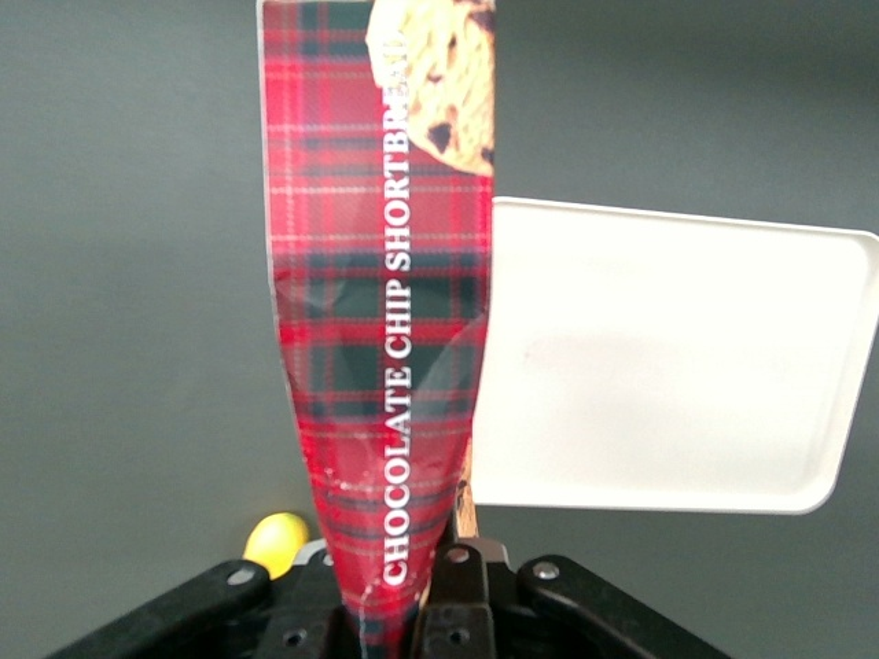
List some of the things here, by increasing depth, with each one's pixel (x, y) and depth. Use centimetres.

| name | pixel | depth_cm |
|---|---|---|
| yellow ball | [275, 542] | 42.7 |
| white plastic tray | [643, 360] | 47.8 |

